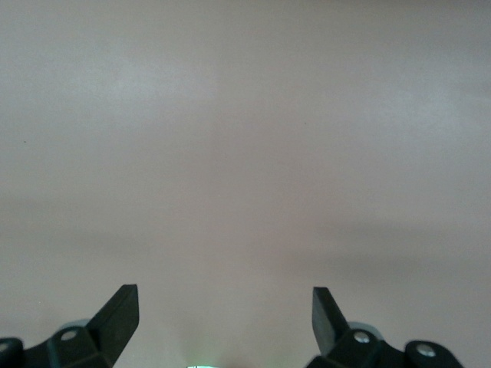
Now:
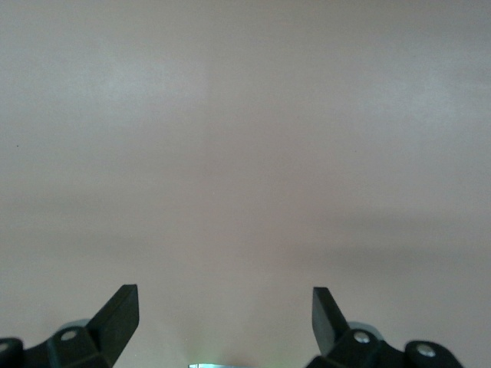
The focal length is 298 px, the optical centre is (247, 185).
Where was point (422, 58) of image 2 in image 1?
[428, 70]
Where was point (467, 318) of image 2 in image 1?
[465, 327]
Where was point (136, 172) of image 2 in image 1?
[143, 172]
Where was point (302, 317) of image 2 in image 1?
[303, 321]
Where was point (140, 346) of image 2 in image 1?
[139, 346]
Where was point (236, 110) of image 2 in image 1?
[245, 114]
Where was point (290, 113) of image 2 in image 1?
[298, 119]
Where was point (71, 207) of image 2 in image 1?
[76, 205]
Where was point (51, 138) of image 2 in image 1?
[59, 135]
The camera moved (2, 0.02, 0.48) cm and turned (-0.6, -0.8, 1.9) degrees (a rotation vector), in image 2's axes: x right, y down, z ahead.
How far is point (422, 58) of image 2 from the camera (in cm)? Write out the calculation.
Match in image 1: (428, 70)
Lens distortion: small
Without the rotation = (428, 70) rotated by (0.6, 0.8, -1.9) degrees = (430, 59)
Disparity in x = 430 − 422 = 8 px, too small to triangulate
Depth by eye ≈ 53.3 cm
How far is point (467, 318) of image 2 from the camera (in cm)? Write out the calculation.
Match in image 1: (465, 327)
Lens distortion: small
Without the rotation = (465, 327) rotated by (0.6, 0.8, -1.9) degrees = (475, 317)
Disparity in x = 475 − 467 = 8 px, too small to triangulate
Depth by eye ≈ 61.5 cm
